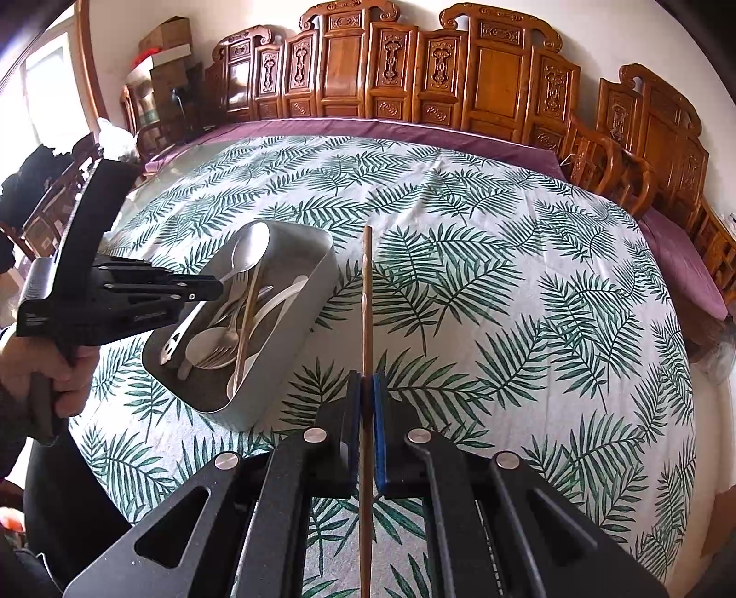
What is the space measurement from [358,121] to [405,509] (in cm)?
131.3

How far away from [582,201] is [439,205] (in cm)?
35.1

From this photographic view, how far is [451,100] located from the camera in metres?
0.914

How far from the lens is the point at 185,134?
1.235m

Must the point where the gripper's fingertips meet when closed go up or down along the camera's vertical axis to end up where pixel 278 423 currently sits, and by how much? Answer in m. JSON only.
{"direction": "down", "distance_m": 0.058}

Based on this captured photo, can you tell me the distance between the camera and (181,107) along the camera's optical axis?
1.090m

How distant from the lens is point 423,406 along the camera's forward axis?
0.223 metres

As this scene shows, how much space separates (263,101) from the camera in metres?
1.208

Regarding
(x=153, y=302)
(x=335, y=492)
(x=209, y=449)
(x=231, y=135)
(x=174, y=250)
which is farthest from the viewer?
(x=231, y=135)

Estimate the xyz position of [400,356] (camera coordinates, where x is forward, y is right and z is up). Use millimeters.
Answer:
(253, 31, -42)

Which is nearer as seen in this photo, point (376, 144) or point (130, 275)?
point (130, 275)

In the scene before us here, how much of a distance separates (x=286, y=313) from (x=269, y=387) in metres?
0.064

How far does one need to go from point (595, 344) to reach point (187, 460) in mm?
436

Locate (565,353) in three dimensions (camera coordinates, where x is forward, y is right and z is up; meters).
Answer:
(0.242, 0.209, -0.045)

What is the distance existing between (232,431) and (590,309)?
16.21 inches

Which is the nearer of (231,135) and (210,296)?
(210,296)

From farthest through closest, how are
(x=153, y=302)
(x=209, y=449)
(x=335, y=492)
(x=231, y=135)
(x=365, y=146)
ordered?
(x=231, y=135), (x=365, y=146), (x=209, y=449), (x=153, y=302), (x=335, y=492)

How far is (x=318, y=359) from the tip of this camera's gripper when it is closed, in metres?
0.134

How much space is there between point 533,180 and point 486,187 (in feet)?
0.497

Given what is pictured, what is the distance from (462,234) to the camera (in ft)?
1.170

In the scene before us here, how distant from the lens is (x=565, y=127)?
762 millimetres

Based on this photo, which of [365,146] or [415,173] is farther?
[365,146]

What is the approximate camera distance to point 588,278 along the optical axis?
0.997 feet

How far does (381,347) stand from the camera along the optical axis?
26.0cm

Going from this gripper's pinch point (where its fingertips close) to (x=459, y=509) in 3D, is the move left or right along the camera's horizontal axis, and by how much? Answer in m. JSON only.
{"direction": "right", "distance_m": 0.019}

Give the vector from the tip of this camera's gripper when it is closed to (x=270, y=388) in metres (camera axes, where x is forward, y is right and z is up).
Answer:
(0.095, -0.082, -0.029)

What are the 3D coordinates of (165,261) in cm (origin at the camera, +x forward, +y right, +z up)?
(36.1, -31.7, 7.8)
